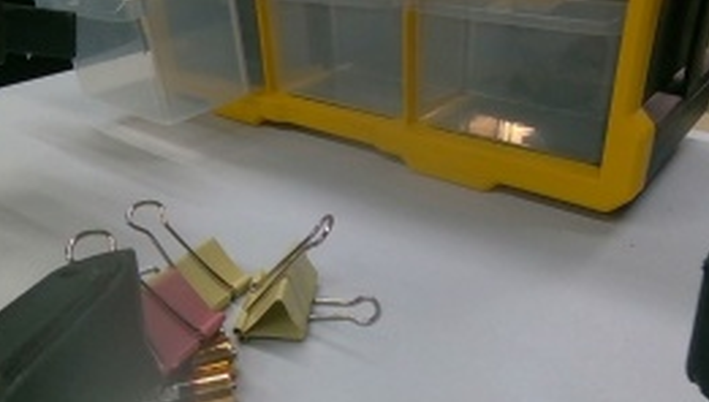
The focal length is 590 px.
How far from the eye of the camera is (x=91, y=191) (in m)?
0.36

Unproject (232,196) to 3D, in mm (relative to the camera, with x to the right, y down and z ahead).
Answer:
(-70, -2, 340)

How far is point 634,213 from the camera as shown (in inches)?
11.77

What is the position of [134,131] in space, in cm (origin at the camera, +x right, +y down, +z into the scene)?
(-16.4, -5.1, 44.5)

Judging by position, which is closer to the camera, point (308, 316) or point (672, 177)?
point (308, 316)

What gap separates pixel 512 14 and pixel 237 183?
178 millimetres

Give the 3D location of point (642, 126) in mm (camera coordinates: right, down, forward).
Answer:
(130, -33, 265)

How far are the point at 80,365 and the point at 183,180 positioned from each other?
0.30m

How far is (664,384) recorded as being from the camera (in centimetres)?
19.7

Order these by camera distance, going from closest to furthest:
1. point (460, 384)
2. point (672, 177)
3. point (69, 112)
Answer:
1. point (460, 384)
2. point (672, 177)
3. point (69, 112)

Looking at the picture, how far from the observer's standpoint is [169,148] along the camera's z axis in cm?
41.2

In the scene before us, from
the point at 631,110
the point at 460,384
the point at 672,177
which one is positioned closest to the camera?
the point at 460,384

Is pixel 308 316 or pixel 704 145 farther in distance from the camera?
pixel 704 145

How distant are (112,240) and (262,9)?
18.8 centimetres

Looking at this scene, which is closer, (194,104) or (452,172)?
(452,172)

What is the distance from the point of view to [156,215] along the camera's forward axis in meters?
0.33

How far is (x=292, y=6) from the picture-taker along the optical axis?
387 mm

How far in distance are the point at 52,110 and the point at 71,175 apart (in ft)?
0.50

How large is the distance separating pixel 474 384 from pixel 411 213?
0.12 metres

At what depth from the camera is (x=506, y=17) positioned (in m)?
0.28

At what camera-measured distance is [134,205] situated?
337 millimetres

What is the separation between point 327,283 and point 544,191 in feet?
0.41

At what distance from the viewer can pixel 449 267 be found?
0.27 m
